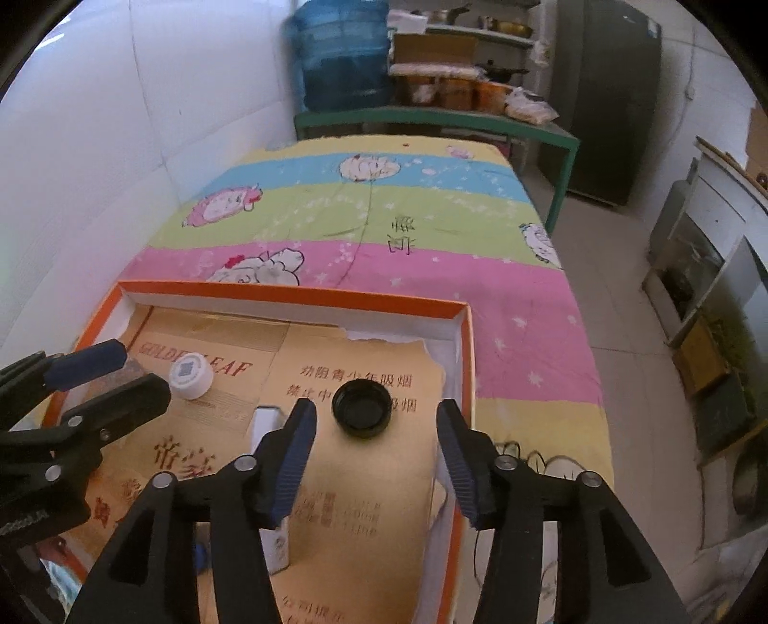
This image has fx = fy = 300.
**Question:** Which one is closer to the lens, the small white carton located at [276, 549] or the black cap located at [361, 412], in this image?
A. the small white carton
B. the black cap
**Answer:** A. the small white carton

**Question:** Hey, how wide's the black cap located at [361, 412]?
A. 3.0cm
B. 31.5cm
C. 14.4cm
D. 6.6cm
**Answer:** A. 3.0cm

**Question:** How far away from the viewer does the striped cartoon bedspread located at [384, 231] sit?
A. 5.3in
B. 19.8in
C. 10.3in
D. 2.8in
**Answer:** C. 10.3in

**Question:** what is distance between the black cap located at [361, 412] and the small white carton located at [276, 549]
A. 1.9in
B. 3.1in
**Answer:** B. 3.1in

